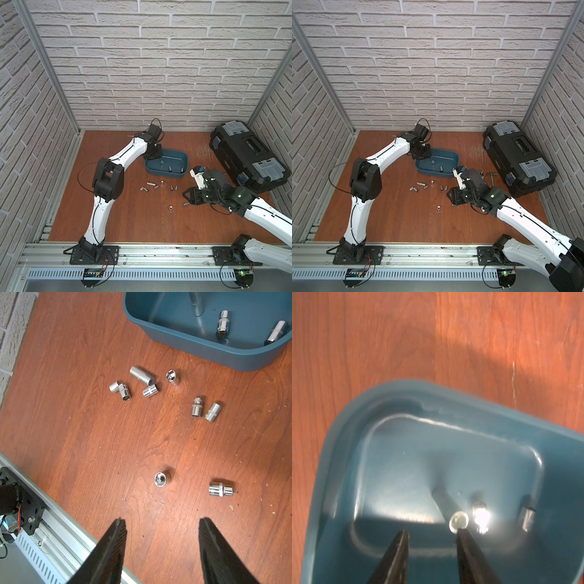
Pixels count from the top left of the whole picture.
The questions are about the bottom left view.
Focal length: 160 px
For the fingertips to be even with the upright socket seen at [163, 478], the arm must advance 0.132 m.
